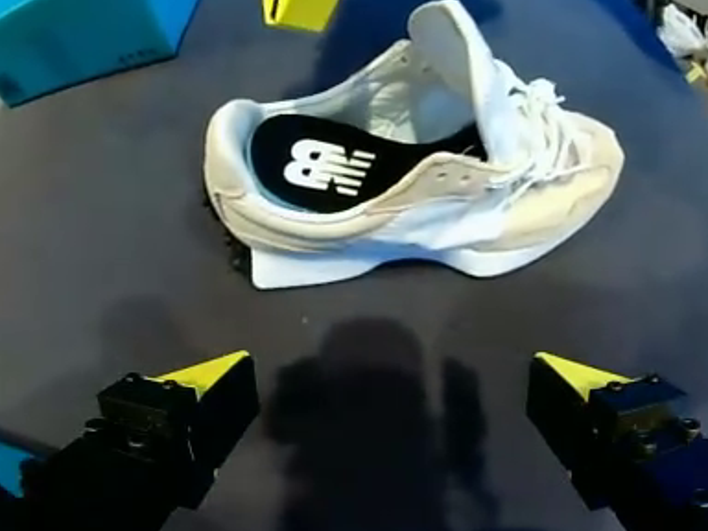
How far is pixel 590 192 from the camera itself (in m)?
0.219

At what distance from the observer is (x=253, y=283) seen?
267 millimetres

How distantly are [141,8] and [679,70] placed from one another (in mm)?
651

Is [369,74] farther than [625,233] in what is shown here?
No

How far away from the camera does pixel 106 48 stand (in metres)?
0.318

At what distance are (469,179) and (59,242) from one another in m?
0.345

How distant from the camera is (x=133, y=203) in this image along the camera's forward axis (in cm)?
29.3

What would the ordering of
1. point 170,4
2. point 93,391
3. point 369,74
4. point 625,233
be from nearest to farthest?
1. point 369,74
2. point 93,391
3. point 625,233
4. point 170,4

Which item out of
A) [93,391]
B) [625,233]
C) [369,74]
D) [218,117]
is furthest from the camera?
[625,233]

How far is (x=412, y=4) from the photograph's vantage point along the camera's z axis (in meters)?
0.364

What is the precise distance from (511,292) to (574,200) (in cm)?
7.7

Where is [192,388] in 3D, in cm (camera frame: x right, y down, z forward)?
(-3.6, 2.8, 7.8)

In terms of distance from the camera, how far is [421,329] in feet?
0.826

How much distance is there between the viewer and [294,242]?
0.684ft

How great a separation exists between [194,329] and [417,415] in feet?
0.525

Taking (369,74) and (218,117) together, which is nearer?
(218,117)

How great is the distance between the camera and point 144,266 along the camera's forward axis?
274mm

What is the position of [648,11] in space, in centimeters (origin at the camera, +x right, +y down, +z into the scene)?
(160.8, -135.2, 133.8)

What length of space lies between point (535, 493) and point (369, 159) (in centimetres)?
24.3

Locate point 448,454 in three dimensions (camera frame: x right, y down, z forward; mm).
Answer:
(57, 123, 224)

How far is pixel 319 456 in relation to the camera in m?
0.228

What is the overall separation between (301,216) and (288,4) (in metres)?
0.101
